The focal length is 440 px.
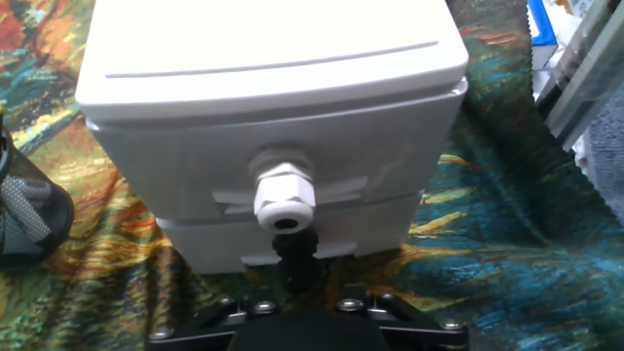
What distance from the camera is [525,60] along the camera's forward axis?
369mm

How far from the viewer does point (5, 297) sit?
334mm

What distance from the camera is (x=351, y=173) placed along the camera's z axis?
235 mm

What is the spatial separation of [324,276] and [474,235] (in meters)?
0.126

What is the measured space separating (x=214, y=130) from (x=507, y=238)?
0.264m

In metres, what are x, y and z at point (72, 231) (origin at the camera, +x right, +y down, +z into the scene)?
(-0.197, 0.049, 0.359)

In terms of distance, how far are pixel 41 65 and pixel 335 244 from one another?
14.33 inches

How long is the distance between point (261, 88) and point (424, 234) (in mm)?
224

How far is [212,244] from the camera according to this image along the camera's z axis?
0.288m

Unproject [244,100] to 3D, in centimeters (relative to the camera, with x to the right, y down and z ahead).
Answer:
(-2.9, -2.9, 18.2)

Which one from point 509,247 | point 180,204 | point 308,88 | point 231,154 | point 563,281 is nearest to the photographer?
point 308,88

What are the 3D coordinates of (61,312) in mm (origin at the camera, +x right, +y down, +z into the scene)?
(-183, 102, 319)

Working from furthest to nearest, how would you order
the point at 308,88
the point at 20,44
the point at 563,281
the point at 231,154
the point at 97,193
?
the point at 20,44 → the point at 97,193 → the point at 563,281 → the point at 231,154 → the point at 308,88

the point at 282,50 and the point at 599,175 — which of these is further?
the point at 599,175

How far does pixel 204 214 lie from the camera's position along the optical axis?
10.04 inches

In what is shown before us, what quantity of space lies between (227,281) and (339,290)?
8.6cm

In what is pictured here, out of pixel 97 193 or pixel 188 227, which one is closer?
pixel 188 227

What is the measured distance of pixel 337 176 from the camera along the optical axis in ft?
0.773

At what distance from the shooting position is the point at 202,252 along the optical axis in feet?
0.977

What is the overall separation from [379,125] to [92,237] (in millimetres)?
257

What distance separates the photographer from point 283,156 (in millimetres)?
204

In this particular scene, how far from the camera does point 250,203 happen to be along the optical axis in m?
0.248

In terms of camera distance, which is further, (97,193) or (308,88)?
(97,193)
